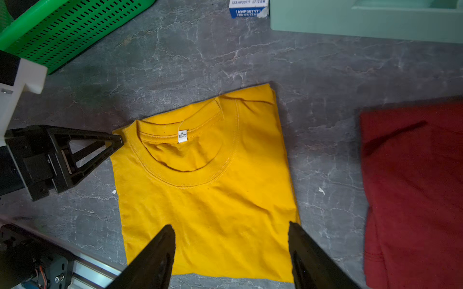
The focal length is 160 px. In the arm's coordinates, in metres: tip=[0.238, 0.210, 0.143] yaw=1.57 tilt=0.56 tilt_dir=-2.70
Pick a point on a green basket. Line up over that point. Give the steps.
Green basket: at (53, 31)
Going straight down, the gripper lands at: (254, 186)
Offset right in the picture: about -0.288 m
Offset up in the picture: about 0.207 m
Picture right, in the arm's axes = (cos(yaw), sin(yaw)) = (cos(1.57), sin(1.57)) = (0.001, 1.000)
Picture up, in the arm's axes = (-sin(yaw), cos(yaw)) = (-1.000, 0.001)
Move = offset right * picture right + offset up * picture up = -0.288 * (0.001, 1.000) + 0.207 * (-1.000, 0.001) = (-0.207, -0.288) m
Goal = tip + move = (0.238, 0.210) + (-0.207, -0.288) = (0.031, -0.078) m
Distance to move = sqrt((-0.207)^2 + (-0.288)^2) = 0.355 m
Lined up before the move (within 0.02 m)? 0.355 >= 0.02, so no
